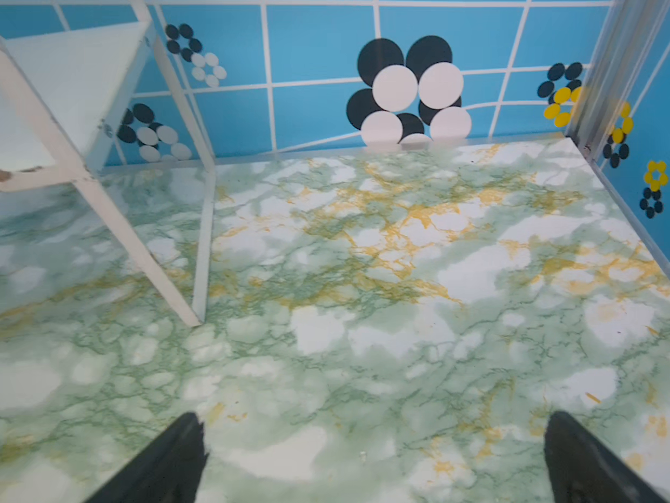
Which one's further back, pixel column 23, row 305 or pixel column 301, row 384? pixel column 23, row 305
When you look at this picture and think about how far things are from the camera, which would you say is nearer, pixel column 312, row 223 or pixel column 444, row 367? pixel column 444, row 367
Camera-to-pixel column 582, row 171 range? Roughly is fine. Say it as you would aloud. fifteen inches
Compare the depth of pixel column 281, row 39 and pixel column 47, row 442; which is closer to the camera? pixel column 47, row 442
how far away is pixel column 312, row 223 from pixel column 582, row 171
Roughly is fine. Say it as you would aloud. twelve inches
